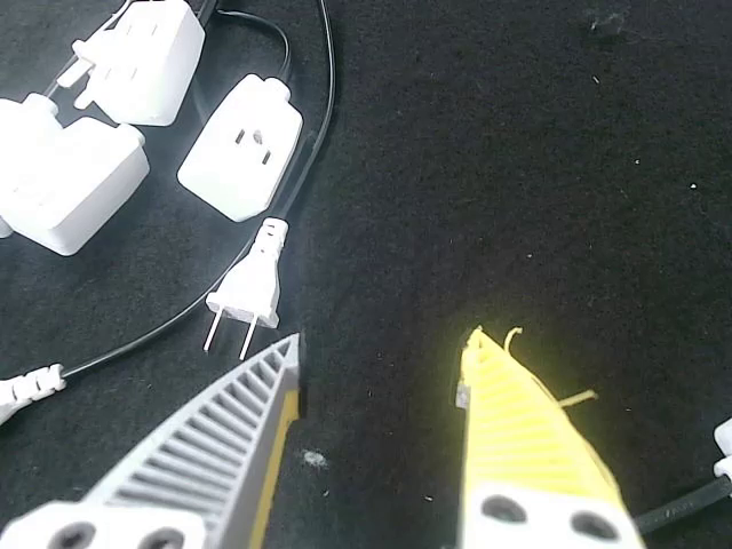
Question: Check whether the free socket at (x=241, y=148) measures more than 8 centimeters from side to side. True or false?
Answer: False

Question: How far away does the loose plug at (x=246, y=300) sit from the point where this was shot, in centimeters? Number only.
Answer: 17.3

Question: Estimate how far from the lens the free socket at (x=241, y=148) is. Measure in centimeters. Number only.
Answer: 18.4

